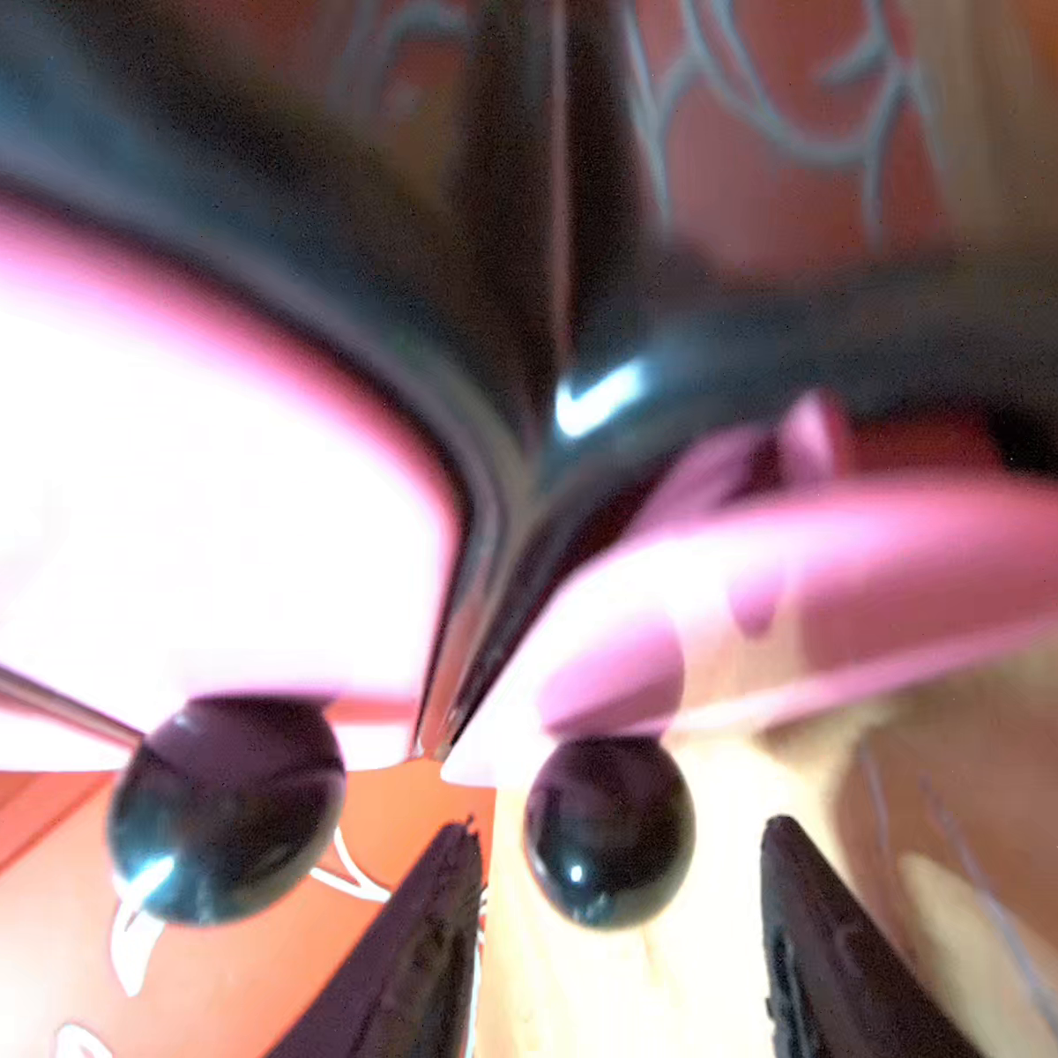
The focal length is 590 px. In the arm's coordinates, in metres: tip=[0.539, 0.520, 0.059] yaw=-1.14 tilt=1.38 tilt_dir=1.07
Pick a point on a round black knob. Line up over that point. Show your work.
Round black knob: at (607, 830)
Going straight down, the gripper lands at: (622, 855)
Offset right in the picture ≈ 0.016 m, after correcting for the viewing angle (in raw pixels, the point is left of the landing spot)
Offset up in the picture ≈ 0.005 m
Picture right, in the arm's axes = (cos(yaw), sin(yaw)) = (cos(-1.14), sin(-1.14)) = (0.418, -0.909)
Picture up, in the arm's axes = (-sin(yaw), cos(yaw)) = (0.909, 0.418)
Move = offset right · picture right + offset up · picture up = 0.016 · (0.418, -0.909) + 0.005 · (0.909, 0.418) = (0.011, -0.012) m
New position = tip + move = (0.539, 0.520) + (0.011, -0.012) = (0.550, 0.508) m
Distance to move = √(0.011² + (-0.012)²) = 0.016 m
Lined up before moving (within 0.02 m)? 0.016 < 0.02, so yes
